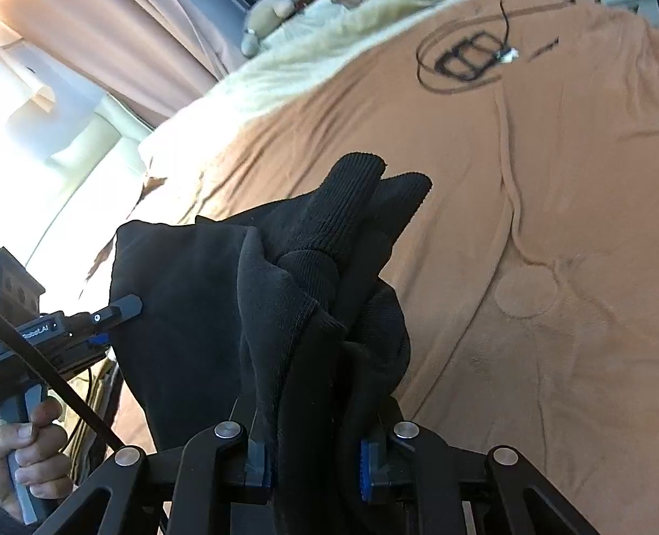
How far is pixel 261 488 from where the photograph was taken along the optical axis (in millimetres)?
63

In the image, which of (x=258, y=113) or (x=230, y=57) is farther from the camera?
(x=230, y=57)

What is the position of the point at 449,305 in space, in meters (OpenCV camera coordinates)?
(0.086, 0.027, 0.234)

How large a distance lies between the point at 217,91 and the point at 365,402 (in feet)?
3.996

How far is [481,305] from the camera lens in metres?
0.218

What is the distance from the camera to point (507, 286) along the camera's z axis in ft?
0.699

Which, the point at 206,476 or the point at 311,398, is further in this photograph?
the point at 311,398

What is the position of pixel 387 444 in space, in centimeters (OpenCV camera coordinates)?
(1.5, 4.4, 7.6)

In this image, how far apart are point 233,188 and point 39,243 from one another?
1050mm

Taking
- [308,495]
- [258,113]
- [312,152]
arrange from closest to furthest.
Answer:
1. [308,495]
2. [312,152]
3. [258,113]

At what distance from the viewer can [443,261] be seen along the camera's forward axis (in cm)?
26.5

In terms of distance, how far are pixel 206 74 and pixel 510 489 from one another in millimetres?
1660

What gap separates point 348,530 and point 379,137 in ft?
1.557

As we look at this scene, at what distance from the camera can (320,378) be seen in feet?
0.269

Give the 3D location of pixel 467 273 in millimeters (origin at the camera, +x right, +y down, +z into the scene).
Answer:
(103, 4, 242)

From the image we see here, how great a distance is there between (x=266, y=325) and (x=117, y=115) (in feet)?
6.095

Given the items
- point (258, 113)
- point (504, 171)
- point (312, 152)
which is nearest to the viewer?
point (504, 171)

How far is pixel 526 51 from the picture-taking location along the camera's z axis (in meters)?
0.360

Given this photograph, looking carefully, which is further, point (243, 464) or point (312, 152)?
point (312, 152)

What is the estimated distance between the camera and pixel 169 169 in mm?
1030

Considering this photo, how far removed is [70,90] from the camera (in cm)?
119.0

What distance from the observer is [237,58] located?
1.272 metres

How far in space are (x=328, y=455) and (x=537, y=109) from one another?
1.302ft
